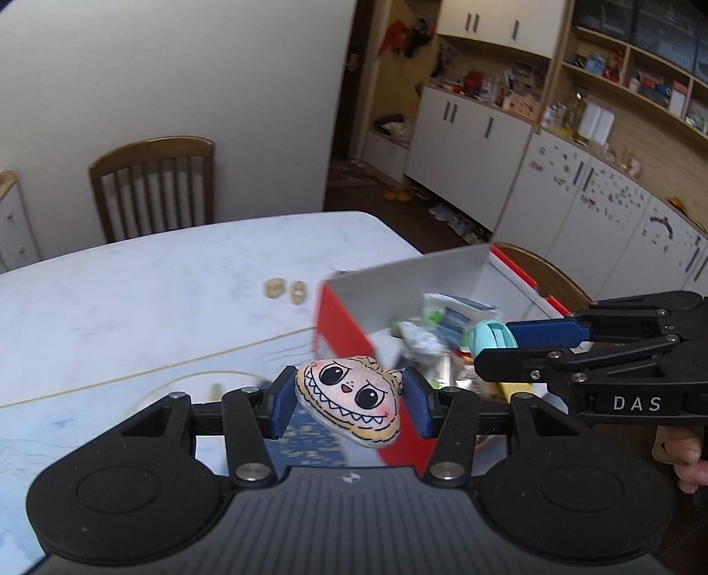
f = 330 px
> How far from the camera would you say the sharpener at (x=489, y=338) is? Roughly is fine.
17 centimeters
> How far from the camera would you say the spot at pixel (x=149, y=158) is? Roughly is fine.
89 centimeters
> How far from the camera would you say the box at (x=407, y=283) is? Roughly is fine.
40 centimeters
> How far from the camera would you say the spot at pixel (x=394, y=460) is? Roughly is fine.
28 centimeters
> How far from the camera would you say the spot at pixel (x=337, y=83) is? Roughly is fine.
114 centimeters
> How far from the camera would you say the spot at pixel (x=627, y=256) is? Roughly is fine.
130 centimeters
